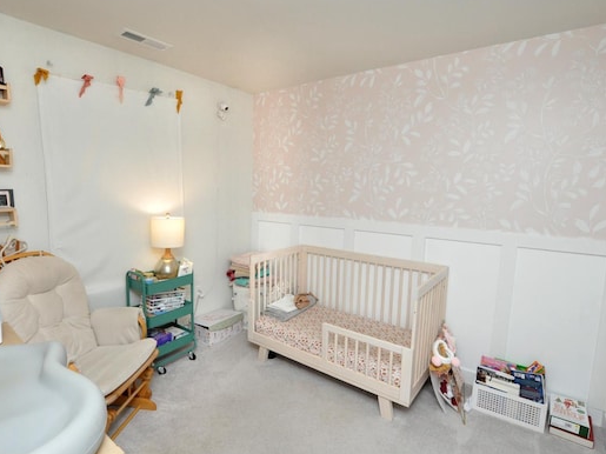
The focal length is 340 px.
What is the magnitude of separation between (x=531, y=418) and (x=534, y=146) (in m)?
1.68

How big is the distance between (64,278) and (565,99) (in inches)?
131

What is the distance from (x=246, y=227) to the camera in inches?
145

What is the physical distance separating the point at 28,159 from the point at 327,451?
2504 mm

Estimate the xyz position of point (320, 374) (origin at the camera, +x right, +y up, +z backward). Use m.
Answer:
(0.13, -1.14, -2.63)

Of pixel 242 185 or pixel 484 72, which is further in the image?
pixel 242 185

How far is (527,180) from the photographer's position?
89.5 inches

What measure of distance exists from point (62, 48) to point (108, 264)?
1.50 metres

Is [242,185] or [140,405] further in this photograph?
[242,185]

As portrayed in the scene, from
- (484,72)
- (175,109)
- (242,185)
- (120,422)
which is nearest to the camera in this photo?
(120,422)

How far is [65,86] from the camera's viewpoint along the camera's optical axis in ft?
7.09

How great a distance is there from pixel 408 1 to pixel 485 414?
251 centimetres

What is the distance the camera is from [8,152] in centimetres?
191

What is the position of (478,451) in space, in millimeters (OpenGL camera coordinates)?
(968, -1245, -1935)

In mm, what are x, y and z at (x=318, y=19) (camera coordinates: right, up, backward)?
(83, 1198, -1950)

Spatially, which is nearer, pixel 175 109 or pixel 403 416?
pixel 403 416

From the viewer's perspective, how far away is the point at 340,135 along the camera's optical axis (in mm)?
2994

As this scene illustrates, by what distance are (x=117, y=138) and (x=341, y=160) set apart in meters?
1.82

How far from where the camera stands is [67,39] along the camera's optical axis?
2156mm

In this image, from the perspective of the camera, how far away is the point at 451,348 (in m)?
2.37

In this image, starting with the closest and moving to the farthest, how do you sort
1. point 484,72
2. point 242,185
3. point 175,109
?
point 484,72 → point 175,109 → point 242,185

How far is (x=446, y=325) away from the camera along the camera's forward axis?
8.55 ft

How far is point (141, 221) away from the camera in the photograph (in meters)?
2.70
